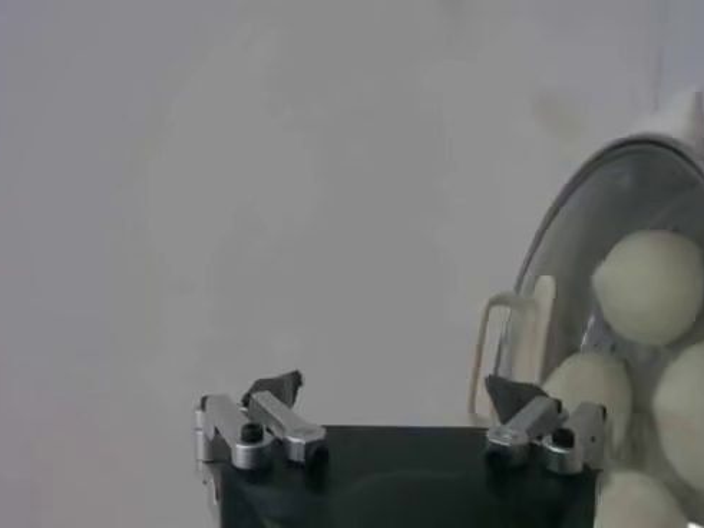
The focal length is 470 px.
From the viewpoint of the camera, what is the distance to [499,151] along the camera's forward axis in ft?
2.084

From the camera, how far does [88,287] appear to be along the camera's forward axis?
2.140ft

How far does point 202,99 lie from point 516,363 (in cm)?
54.3

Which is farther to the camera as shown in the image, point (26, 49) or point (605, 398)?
point (26, 49)

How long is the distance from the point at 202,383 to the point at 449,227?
388 millimetres

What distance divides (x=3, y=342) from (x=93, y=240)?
7.09 inches

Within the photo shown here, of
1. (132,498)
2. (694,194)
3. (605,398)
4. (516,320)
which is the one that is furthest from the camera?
(132,498)

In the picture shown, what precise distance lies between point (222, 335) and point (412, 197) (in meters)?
0.313

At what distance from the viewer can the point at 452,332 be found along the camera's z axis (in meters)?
0.616

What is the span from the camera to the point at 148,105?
671 millimetres

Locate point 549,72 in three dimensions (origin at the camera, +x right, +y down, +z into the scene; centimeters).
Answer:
(27.7, -26.7, 64.3)

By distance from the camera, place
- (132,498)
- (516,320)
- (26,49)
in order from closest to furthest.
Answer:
(516,320) → (132,498) → (26,49)

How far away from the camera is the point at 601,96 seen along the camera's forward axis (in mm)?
634

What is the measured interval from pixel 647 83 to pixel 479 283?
36.6 centimetres

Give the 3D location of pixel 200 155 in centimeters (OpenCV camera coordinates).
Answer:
(-20.9, -14.9, 66.1)

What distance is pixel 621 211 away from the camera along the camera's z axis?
332mm

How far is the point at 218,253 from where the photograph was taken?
646 mm

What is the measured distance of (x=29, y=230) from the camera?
66.5cm

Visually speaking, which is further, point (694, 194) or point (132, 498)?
point (132, 498)

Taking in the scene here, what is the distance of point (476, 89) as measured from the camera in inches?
25.45

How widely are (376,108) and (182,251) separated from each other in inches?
12.94

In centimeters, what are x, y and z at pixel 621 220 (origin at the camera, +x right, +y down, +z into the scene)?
(19.8, -3.2, 33.6)
